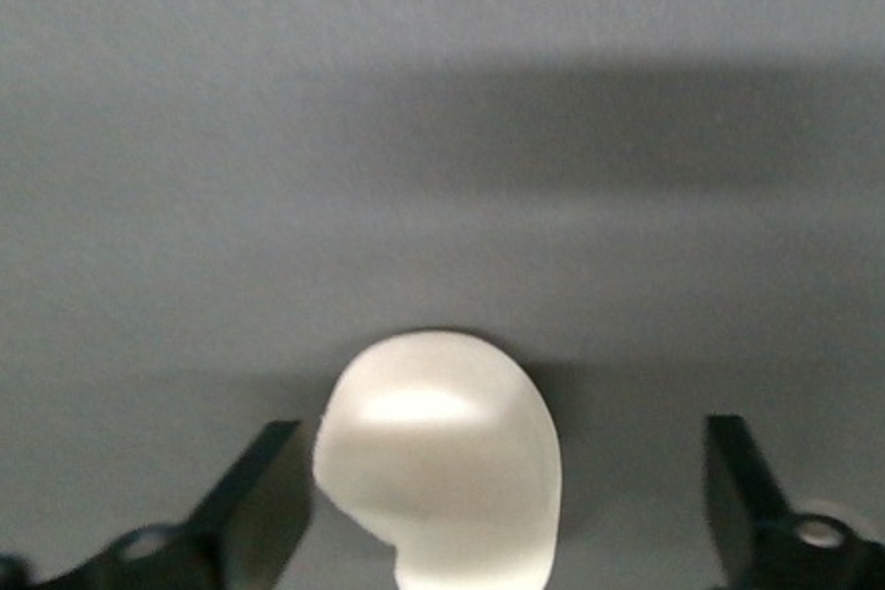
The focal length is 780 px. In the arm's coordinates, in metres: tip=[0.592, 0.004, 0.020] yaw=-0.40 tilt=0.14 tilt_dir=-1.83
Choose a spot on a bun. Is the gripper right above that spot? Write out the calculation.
Bun: pixel (443, 477)
Going straight down, the gripper lands at: (509, 476)
Offset right in the picture ≈ -0.012 m
Offset up in the picture ≈ 0.006 m
Picture right, in the arm's axes = (cos(yaw), sin(yaw)) = (cos(-0.40), sin(-0.40)) = (0.921, -0.389)
Picture up, in the arm's axes = (-sin(yaw), cos(yaw)) = (0.389, 0.921)
Move = offset right · picture right + offset up · picture up = -0.012 · (0.921, -0.389) + 0.006 · (0.389, 0.921) = (-0.009, 0.010) m
Target = tip + move = (0.592, 0.004) + (-0.009, 0.010) = (0.583, 0.014) m
Distance to move = √((-0.009)² + 0.010²) = 0.013 m
Lined up (within 0.02 m)? 0.013 < 0.02, so yes
